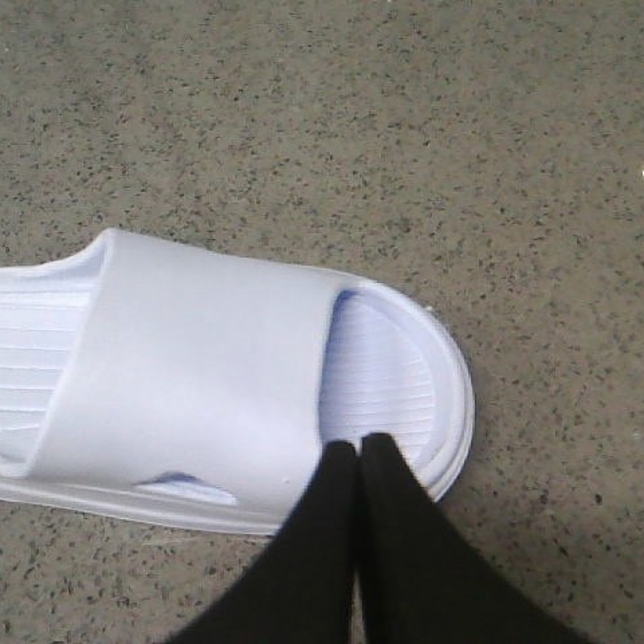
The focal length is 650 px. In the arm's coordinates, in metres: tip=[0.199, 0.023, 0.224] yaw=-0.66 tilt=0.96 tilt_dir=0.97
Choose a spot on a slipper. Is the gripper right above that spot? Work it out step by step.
Slipper: at (138, 379)
Spot straight below the gripper: (397, 602)
Offset right in the image ≈ -0.069 m
Offset up in the image ≈ 0.053 m
Image right, in the arm's axes = (cos(yaw), sin(yaw)) = (cos(-0.66), sin(-0.66)) = (0.790, -0.613)
Image up, in the arm's axes = (-sin(yaw), cos(yaw)) = (0.613, 0.790)
Move = offset right * image right + offset up * image up = -0.069 * (0.790, -0.613) + 0.053 * (0.613, 0.790) = (-0.022, 0.084) m
New position = tip + move = (0.199, 0.023) + (-0.022, 0.084) = (0.177, 0.107) m
Length of the move = sqrt((-0.022)^2 + 0.084^2) = 0.087 m
Lined up (within 0.02 m)? 0.087 >= 0.02, so no
